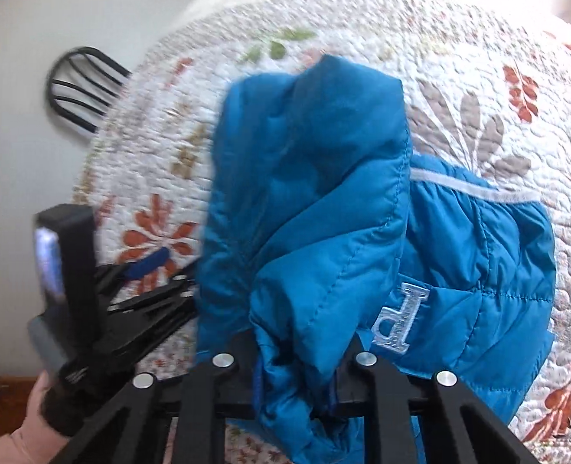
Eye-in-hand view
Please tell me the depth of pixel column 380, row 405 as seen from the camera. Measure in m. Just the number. 0.056
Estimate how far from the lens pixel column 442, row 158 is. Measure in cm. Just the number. 21.5
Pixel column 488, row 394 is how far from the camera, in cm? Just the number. 13.1
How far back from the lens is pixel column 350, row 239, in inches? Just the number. 3.6
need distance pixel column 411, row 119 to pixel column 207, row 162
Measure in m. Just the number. 0.253
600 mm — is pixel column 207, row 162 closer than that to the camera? Yep
